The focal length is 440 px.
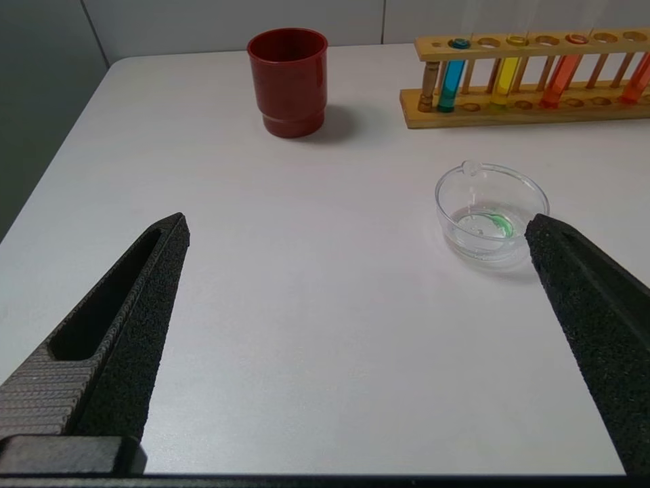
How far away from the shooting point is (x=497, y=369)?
29.8 cm

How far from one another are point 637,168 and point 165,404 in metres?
0.48

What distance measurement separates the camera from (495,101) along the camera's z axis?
0.49m

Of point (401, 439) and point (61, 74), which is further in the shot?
point (61, 74)

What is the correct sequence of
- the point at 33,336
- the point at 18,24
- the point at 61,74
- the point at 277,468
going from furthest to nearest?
the point at 61,74, the point at 18,24, the point at 33,336, the point at 277,468

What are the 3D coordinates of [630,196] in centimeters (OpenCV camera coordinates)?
(28.5, -4.4, 40.5)

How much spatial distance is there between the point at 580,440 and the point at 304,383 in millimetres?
174

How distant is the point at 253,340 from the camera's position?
1.041ft

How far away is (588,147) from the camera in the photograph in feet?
1.50

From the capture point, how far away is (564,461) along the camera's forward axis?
25.8cm

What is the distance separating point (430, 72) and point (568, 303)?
15.80 inches

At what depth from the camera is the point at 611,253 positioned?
36.2cm

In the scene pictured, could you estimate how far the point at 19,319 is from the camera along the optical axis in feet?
1.10

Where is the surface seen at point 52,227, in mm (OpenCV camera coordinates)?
(-252, -15, 399)

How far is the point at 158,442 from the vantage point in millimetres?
273

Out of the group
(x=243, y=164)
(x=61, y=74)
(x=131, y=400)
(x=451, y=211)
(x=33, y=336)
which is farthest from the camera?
(x=61, y=74)

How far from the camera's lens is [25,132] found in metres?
0.75

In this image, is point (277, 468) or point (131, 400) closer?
point (131, 400)

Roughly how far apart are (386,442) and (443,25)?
57.2 cm

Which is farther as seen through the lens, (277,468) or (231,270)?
(231,270)

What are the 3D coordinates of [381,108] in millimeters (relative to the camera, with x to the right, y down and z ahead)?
(67, -159, 512)

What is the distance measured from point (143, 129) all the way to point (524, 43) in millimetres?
417

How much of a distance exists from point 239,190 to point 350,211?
0.366 feet
